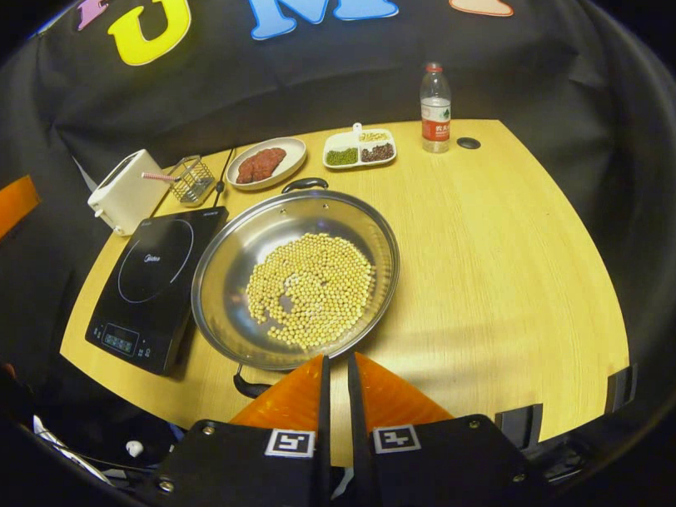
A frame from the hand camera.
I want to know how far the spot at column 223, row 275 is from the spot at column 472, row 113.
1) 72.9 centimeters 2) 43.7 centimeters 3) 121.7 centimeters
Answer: 1)
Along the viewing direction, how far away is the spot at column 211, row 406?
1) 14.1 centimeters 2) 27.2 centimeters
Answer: 2)
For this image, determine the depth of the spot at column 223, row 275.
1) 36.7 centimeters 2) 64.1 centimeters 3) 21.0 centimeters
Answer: 1)
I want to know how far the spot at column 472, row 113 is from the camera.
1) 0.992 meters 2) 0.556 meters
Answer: 2)
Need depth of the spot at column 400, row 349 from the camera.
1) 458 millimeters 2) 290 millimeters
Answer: 2)
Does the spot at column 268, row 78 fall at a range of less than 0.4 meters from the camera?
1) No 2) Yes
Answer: 1)
